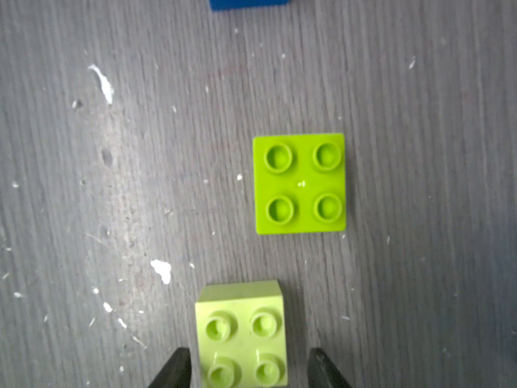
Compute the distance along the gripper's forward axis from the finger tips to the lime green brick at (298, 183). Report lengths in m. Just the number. 0.018
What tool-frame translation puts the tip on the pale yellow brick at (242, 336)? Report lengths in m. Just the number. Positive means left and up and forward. (0.006, 0.015, -0.003)
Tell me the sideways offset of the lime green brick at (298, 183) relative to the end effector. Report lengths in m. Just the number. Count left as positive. -0.013
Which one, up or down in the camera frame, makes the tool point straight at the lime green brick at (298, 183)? up
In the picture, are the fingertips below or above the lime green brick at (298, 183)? below
